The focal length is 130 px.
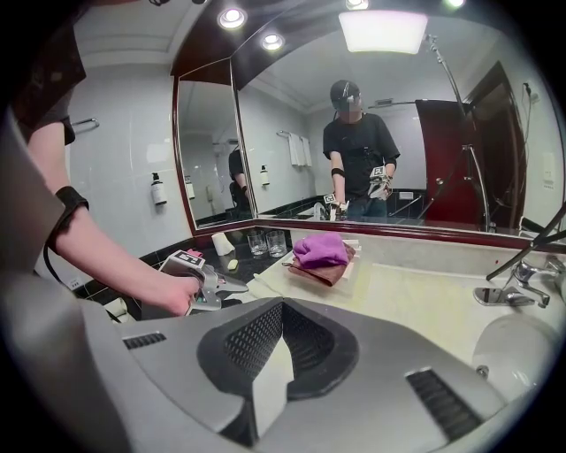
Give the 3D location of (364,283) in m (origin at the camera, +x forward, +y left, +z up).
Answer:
(0.315, -0.218, -0.149)

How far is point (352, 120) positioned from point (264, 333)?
3.748 ft

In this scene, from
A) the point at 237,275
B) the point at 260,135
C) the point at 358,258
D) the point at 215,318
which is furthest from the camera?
the point at 260,135

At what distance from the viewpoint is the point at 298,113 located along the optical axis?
1439mm

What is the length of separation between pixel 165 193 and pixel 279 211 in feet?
3.09

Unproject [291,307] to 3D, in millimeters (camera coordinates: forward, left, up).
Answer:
(91, -5, -59)

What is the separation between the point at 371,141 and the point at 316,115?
4.284 feet

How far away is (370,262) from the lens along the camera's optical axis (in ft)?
1.26

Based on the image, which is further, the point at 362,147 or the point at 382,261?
the point at 362,147

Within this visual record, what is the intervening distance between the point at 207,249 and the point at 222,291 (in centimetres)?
59.1

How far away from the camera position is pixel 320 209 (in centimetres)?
152.5

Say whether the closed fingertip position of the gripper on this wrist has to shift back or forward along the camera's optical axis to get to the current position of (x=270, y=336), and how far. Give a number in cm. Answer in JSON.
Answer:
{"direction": "back", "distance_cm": 2.5}

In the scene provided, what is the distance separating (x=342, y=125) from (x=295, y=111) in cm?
103.8

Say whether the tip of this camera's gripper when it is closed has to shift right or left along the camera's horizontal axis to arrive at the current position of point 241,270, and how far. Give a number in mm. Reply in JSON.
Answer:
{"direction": "left", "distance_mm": 156}

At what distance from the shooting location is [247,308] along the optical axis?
0.274 ft

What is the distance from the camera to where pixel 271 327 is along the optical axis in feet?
0.28

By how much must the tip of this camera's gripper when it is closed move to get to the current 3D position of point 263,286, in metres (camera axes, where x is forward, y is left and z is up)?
(0.275, 0.058, -0.120)

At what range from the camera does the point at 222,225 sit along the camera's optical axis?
0.70 m

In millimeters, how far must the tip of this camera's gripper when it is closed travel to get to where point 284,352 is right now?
192

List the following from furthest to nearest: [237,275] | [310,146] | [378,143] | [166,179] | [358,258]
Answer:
[310,146] → [378,143] → [166,179] → [237,275] → [358,258]

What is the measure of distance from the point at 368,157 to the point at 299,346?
1.06 meters

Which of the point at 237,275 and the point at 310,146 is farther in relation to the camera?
the point at 310,146

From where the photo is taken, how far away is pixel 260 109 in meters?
0.99

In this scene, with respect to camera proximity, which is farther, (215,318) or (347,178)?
(347,178)

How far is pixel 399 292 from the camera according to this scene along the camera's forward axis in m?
0.25

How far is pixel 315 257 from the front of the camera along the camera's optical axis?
307 mm

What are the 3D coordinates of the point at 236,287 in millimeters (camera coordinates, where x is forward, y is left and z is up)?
(280, 110, -133)
